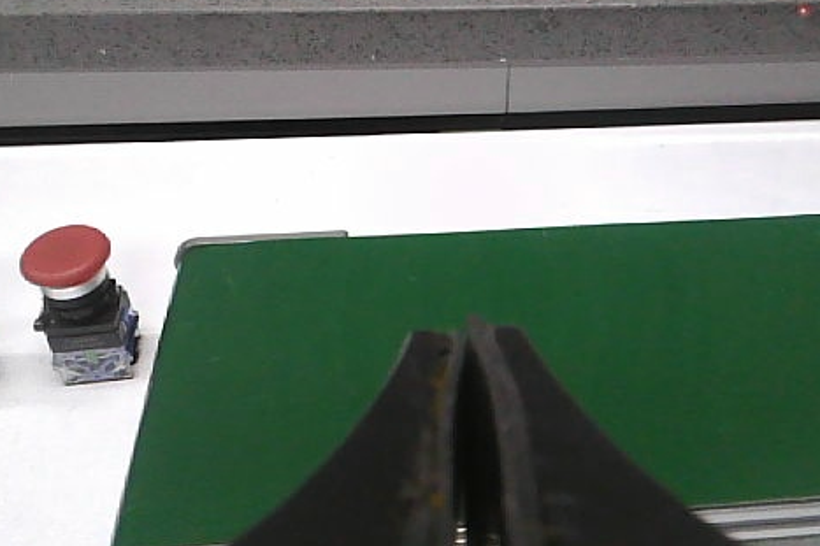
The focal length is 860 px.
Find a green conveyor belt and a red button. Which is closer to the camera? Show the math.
Green conveyor belt: at (768, 359), depth ~ 35.1 cm
Red button: at (65, 257), depth ~ 38.9 cm
Depths: 35.1 < 38.9
Closer: green conveyor belt
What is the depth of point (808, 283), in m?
0.385
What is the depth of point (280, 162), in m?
0.567
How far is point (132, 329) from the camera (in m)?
0.433
